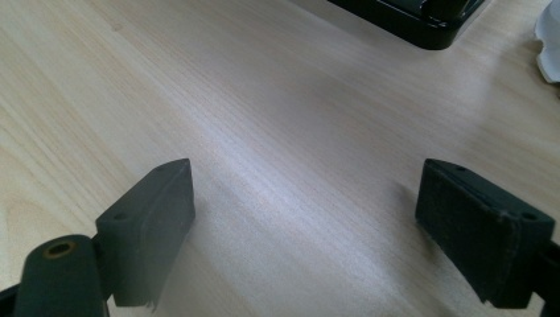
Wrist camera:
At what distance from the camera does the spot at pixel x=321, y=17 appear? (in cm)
That's 15.5cm.
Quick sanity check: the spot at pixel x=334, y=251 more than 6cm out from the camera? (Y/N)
Y
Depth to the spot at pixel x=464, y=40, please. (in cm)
The depth is 14.5cm.
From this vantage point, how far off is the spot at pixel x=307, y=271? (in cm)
Estimated at 9.3cm.
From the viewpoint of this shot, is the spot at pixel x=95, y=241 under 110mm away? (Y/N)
Y
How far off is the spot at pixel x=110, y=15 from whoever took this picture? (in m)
The spot at pixel x=110, y=15 sits about 0.159m away.
